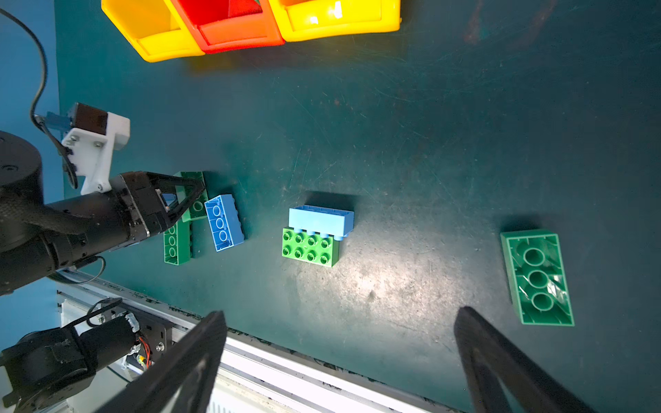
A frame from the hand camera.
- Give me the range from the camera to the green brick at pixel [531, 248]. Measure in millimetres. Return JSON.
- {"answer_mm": 174}
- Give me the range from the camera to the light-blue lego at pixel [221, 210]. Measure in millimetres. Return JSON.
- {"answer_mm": 300}
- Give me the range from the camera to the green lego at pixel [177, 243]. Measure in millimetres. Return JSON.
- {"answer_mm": 334}
